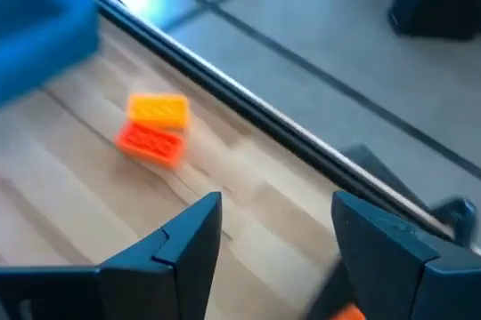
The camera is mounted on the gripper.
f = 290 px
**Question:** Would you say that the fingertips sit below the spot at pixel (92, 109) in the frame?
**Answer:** Yes.

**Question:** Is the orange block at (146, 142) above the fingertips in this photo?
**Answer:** Yes.

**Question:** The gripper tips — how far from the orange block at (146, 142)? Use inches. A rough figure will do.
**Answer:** 10 in.

